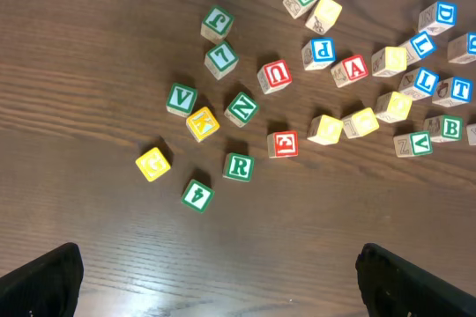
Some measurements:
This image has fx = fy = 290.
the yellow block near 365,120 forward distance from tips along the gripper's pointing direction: 11.0 inches
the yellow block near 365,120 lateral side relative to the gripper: right
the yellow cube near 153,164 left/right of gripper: left
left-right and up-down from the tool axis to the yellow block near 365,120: 7.5 inches right, 1.7 inches down
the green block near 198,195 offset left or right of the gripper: 0.8 inches left
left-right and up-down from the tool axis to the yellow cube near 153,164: 2.9 inches left, 3.1 inches down
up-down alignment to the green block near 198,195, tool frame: 4.5 inches down
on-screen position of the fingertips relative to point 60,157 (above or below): below
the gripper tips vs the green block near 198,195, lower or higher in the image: lower
